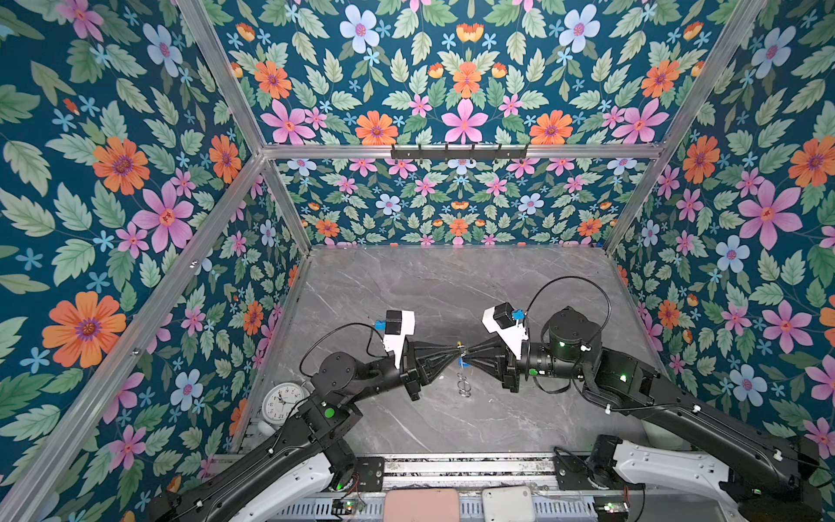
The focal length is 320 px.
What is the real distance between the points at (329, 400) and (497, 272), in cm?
80.1
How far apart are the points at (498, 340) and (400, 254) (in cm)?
73.7
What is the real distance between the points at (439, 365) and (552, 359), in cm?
18.9
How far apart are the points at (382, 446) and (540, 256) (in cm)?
83.5
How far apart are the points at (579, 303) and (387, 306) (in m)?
0.65
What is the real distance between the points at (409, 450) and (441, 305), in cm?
44.0
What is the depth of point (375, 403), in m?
0.87
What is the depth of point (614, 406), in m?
0.46
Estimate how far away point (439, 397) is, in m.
0.87
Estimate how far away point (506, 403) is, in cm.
86.8
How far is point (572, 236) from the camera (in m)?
1.24
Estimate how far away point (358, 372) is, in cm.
48.7
